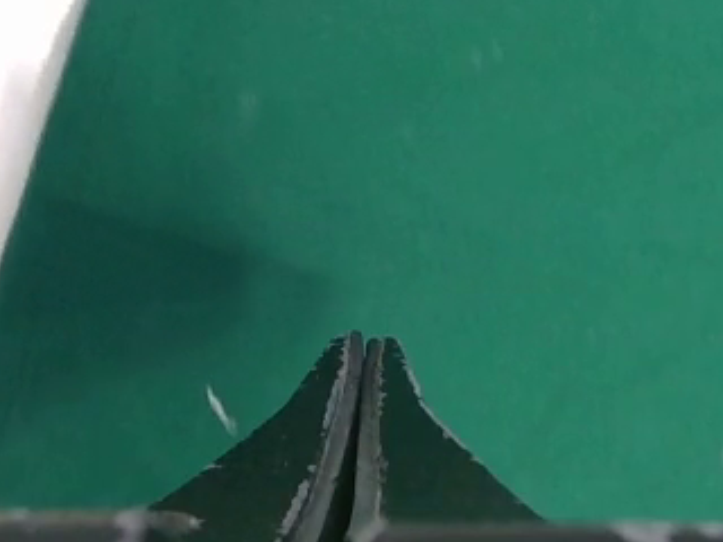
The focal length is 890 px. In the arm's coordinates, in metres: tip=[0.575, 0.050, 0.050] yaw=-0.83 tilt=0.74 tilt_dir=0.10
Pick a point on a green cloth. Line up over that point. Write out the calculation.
Green cloth: pixel (464, 59)
Spot straight below the gripper: (313, 302)
Offset right in the picture ≈ 0.031 m
Offset up in the picture ≈ 0.045 m
Picture right, in the arm's axes = (cos(yaw), sin(yaw)) = (cos(-0.83), sin(-0.83)) = (0.675, -0.738)
Picture up, in the arm's axes = (-sin(yaw), cos(yaw)) = (0.738, 0.675)
Move = offset right · picture right + offset up · picture up = 0.031 · (0.675, -0.738) + 0.045 · (0.738, 0.675) = (0.054, 0.007) m
Goal = tip + move = (0.575, 0.050) + (0.054, 0.007) = (0.629, 0.057) m
Distance to move = √(0.054² + 0.007²) = 0.054 m
Lined up before the move (within 0.02 m)? 0.054 ≥ 0.02, so no
